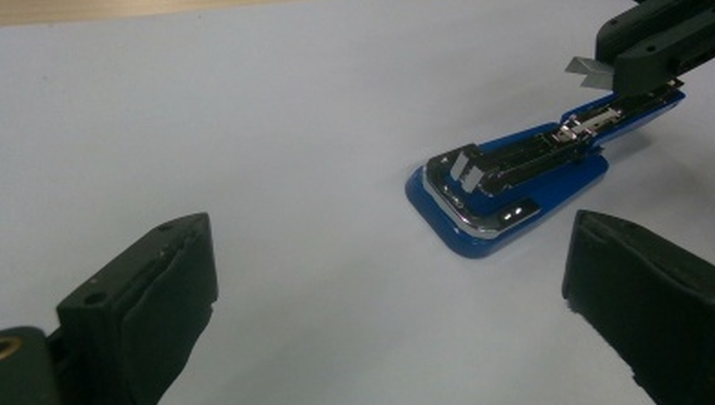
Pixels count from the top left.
[request] Quick one: depth of the spot at pixel (x=121, y=396)?
Options: 5.2 inches | 2.5 inches
[reply] 2.5 inches
[request] From the camera, how far is the spot at pixel (x=70, y=318)?
Options: 8.7 inches | 4.6 inches | 2.4 inches
[reply] 2.4 inches
[request] Which is at less depth: the spot at pixel (x=387, y=97) or the spot at pixel (x=522, y=207)?
Options: the spot at pixel (x=387, y=97) | the spot at pixel (x=522, y=207)
[reply] the spot at pixel (x=522, y=207)
[request] Quick one: depth of the spot at pixel (x=62, y=146)?
Options: 22.6 inches | 7.5 inches | 13.0 inches
[reply] 7.5 inches
[request] I'm trying to tell which is farther from the camera, the spot at pixel (x=44, y=115) or the spot at pixel (x=86, y=356).
Options: the spot at pixel (x=44, y=115) | the spot at pixel (x=86, y=356)
[reply] the spot at pixel (x=44, y=115)
[request] Work out how far the spot at pixel (x=522, y=207) is from the spot at pixel (x=387, y=97).
Options: 1.1 inches | 1.8 inches | 2.9 inches | 4.6 inches
[reply] 4.6 inches
